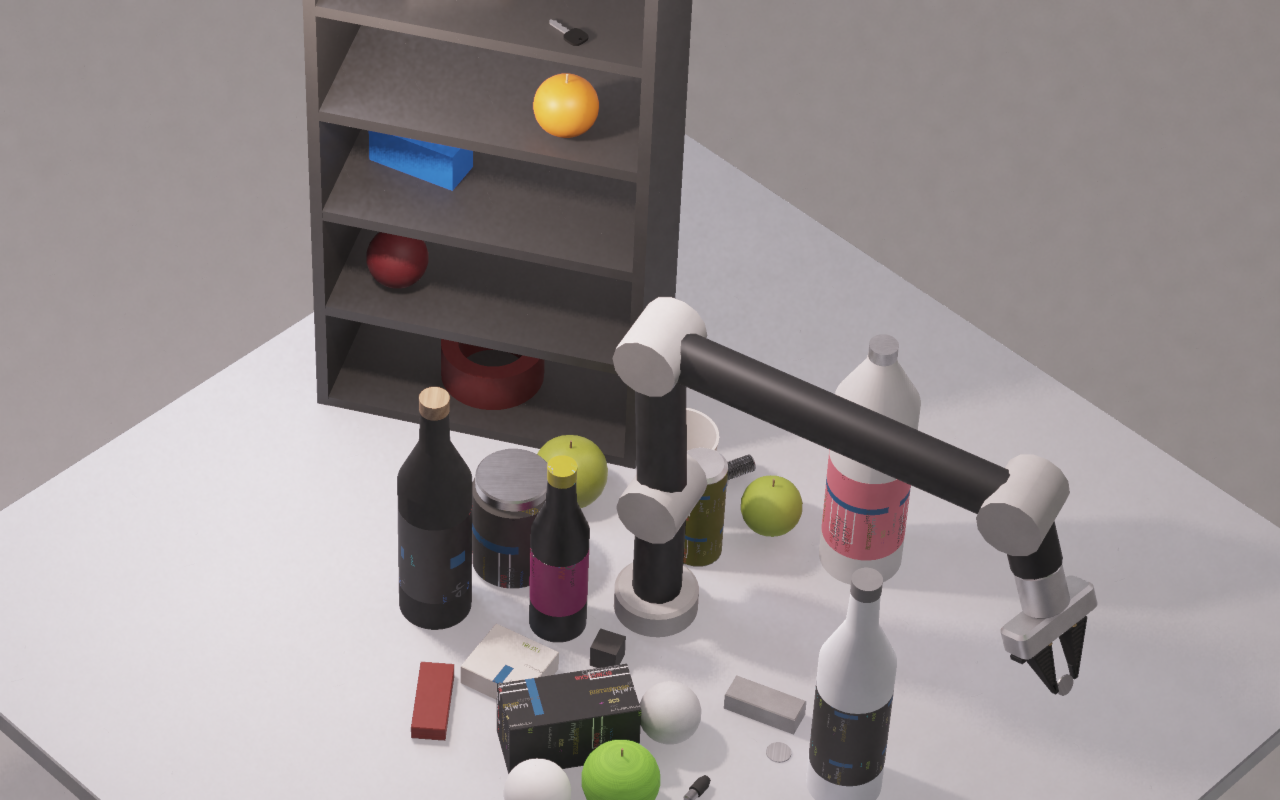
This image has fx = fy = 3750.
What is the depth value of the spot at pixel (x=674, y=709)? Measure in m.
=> ~3.7 metres
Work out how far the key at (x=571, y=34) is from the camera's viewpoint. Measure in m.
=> ~3.7 metres
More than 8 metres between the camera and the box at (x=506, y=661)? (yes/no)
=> no
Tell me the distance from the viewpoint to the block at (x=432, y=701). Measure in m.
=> ~3.8 metres
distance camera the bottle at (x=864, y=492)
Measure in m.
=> ~3.8 metres
